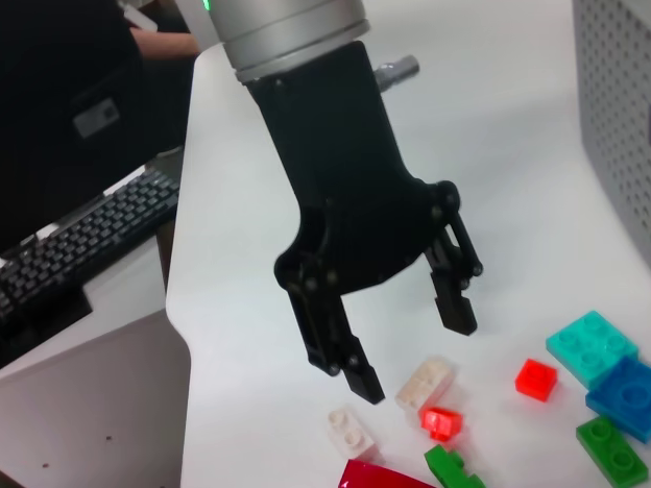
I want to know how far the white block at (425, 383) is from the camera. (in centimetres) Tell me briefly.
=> Maybe 33.8 centimeters.
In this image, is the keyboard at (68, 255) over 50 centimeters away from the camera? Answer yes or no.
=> Yes.
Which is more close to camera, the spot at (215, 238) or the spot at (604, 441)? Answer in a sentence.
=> The spot at (604, 441) sits closer.
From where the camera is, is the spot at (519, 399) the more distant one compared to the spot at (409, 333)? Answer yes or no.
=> No.
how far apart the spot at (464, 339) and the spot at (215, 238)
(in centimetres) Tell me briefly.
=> Around 22.1 centimeters, point to point.
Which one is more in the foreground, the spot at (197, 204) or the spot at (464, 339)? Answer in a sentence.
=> The spot at (464, 339) sits closer.
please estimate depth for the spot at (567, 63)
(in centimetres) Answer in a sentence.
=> It's roughly 50.0 centimeters from the lens.
